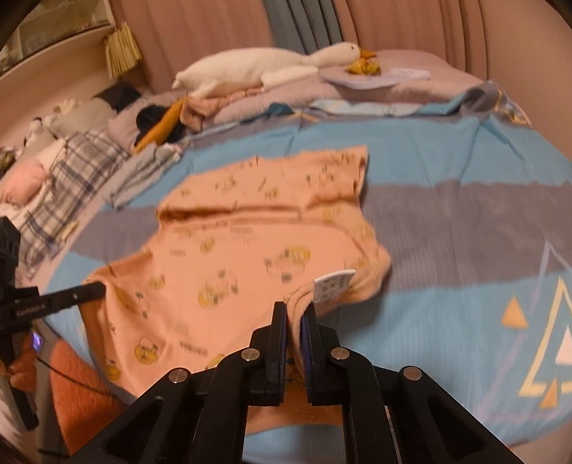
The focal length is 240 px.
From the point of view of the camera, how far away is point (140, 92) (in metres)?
1.271

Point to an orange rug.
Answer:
(80, 387)

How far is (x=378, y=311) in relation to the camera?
0.180 meters

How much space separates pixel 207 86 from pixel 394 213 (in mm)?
828

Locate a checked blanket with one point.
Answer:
(60,193)

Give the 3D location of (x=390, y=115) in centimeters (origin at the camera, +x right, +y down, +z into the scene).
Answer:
(23.8, -27.4, 46.2)

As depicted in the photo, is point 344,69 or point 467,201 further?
point 344,69

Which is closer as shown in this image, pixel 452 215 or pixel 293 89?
pixel 452 215

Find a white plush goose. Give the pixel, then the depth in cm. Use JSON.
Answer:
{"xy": [263, 68], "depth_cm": 73.1}

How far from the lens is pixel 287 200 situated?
30.4 cm

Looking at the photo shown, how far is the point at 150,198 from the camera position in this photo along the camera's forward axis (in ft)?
1.612

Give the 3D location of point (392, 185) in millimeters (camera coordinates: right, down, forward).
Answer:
(142, -65, 291)

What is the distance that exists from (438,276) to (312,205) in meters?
0.170

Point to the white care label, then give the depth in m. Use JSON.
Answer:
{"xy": [334, 286], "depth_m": 0.117}

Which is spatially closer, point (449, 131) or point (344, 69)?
point (449, 131)

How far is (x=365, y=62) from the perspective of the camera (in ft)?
2.155

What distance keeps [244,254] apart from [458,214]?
0.839ft

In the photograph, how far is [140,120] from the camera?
2.392 ft

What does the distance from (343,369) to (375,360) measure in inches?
4.42

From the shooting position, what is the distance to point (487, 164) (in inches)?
10.58

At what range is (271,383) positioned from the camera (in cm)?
6.4
